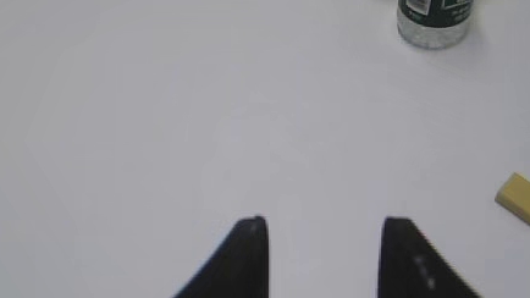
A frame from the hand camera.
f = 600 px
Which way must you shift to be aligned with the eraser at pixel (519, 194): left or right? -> right
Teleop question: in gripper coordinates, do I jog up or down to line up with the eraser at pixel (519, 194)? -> down
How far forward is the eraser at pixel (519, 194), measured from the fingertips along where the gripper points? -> about 0.242 m
